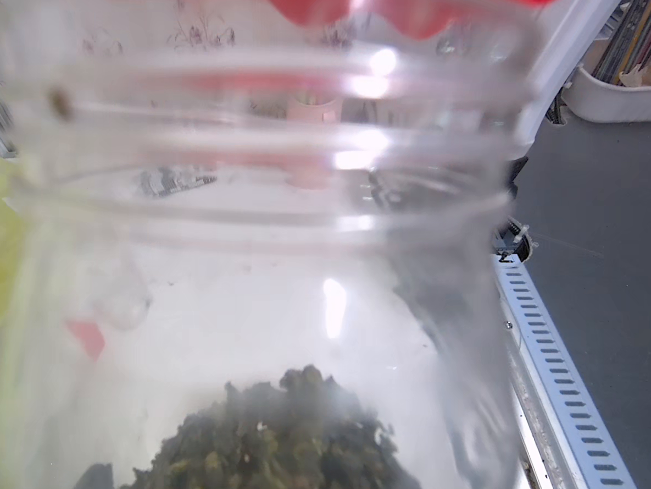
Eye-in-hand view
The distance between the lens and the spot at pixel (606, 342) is 48.8 centimeters.
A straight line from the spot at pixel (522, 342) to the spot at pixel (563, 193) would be 26.8 centimeters long.
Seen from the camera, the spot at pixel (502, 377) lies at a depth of 43.2 centimeters.
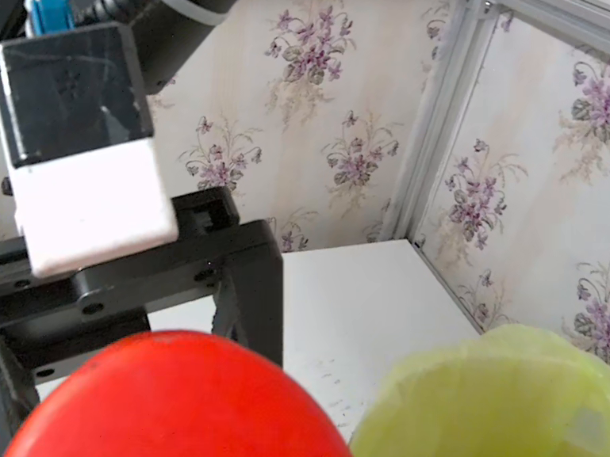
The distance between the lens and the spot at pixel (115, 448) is 7.6 centimeters.
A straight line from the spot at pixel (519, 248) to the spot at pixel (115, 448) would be 74.5 centimeters long.
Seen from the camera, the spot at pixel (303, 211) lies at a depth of 87.8 centimeters.
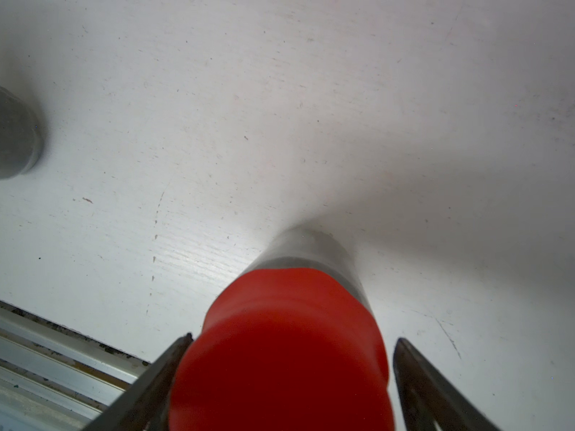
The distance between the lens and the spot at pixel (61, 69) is 20.9 centimeters.
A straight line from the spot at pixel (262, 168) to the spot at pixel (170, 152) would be 7.9 centimeters long.
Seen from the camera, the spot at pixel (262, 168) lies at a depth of 19.2 centimeters.
